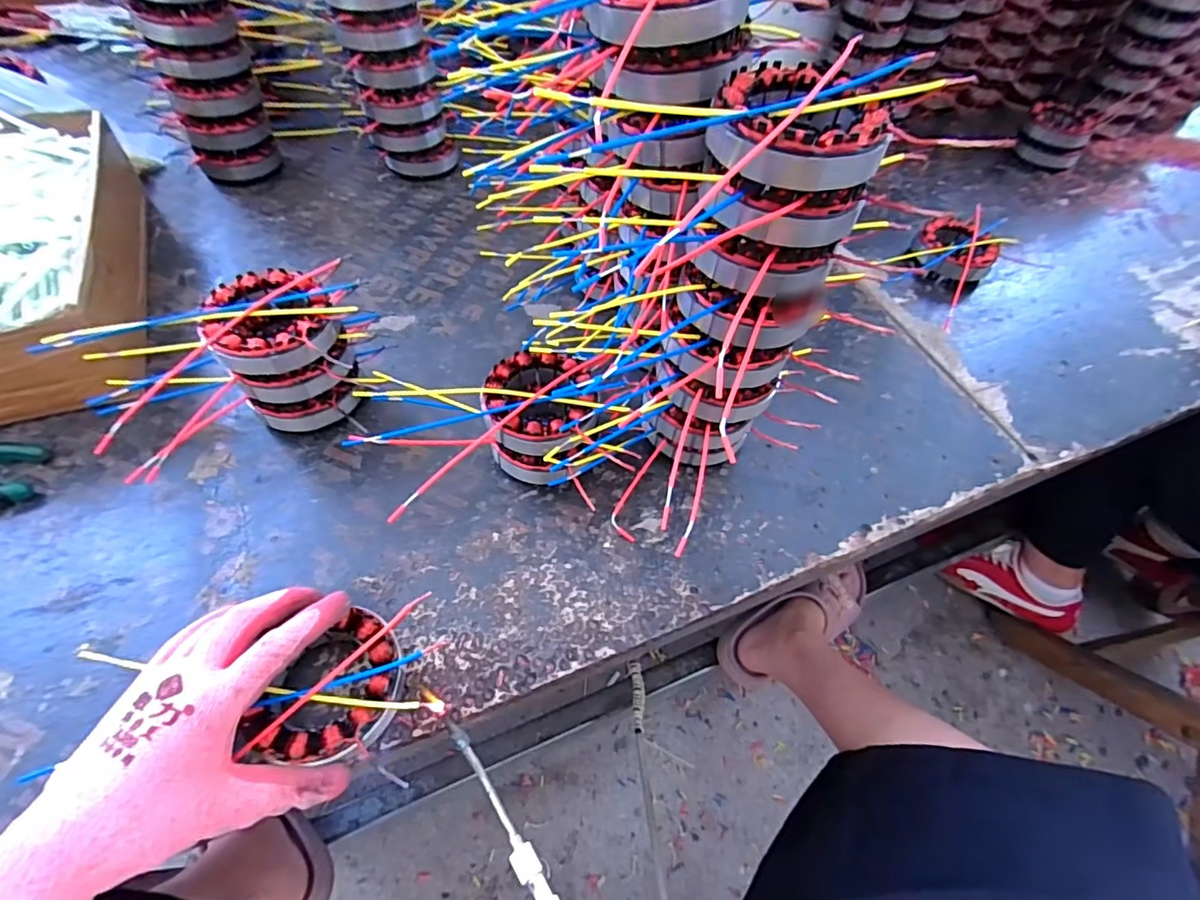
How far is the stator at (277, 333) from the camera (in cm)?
40.4
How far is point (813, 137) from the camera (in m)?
0.264
